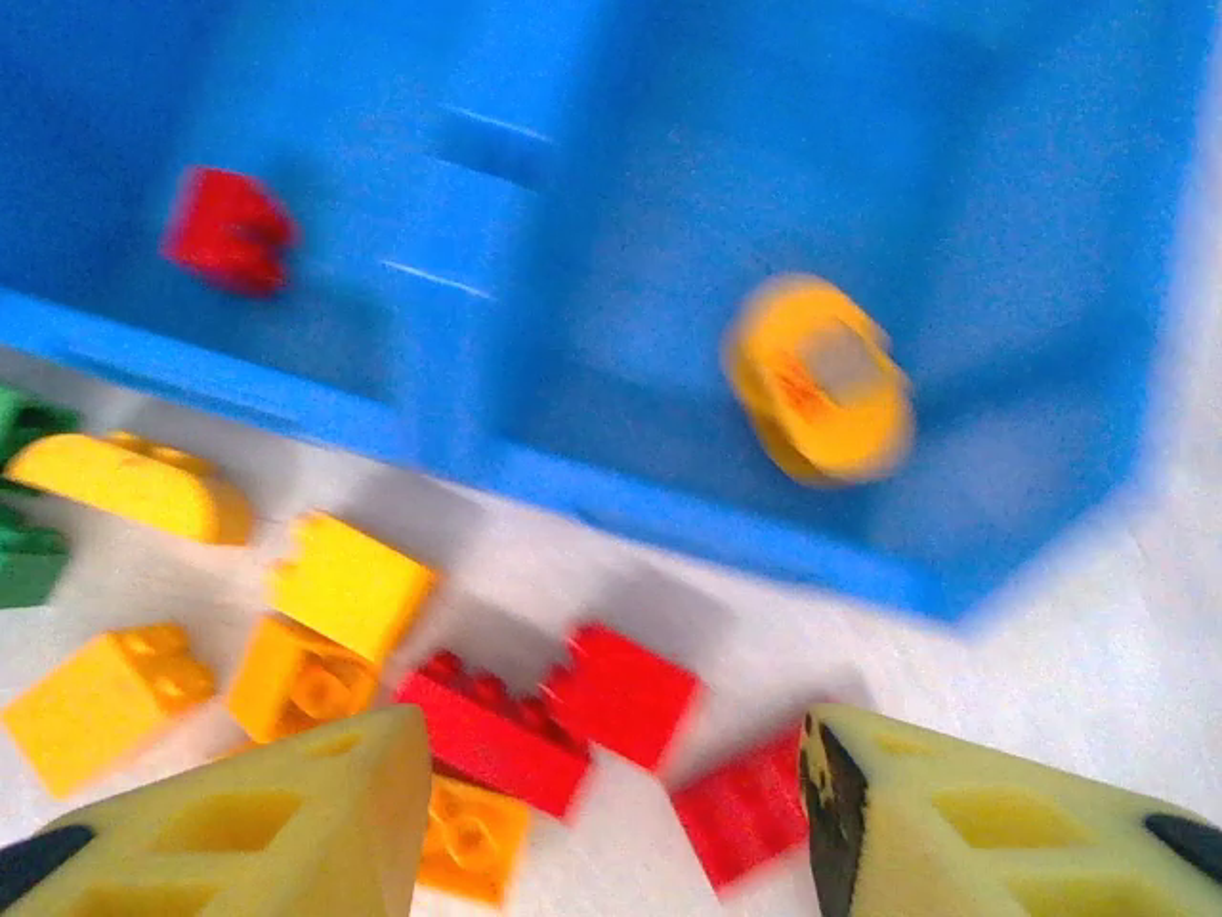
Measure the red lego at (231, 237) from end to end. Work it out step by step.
Physical span ≈ 3.6 cm
Opposite edges: (216, 284), (252, 179)
Apparent span = sqrt((252 - 216)^2 + (284 - 179)^2) = 111 px
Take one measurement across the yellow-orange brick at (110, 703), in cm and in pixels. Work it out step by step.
Physical span ≈ 3.3 cm
Opposite edges: (75, 654), (140, 744)
Apparent span = sqrt((140 - 75)^2 + (744 - 654)^2) = 111 px
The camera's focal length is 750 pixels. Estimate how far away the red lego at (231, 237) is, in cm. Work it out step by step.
Depth = focal length * physical span / apparent span = 750 * 3.6 / 111 = 24.3 cm
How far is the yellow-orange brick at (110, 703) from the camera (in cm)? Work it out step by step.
Depth = focal length * physical span / apparent span = 750 * 3.3 / 111 = 22.3 cm
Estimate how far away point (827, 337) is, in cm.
23.5
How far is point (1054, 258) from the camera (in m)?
0.199
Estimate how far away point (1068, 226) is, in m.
0.198
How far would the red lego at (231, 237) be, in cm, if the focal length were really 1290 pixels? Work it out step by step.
Depth = focal length * physical span / apparent span = 1290 * 3.6 / 111 = 41.8 cm
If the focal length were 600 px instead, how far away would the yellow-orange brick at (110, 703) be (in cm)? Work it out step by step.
Depth = focal length * physical span / apparent span = 600 * 3.3 / 111 = 17.8 cm
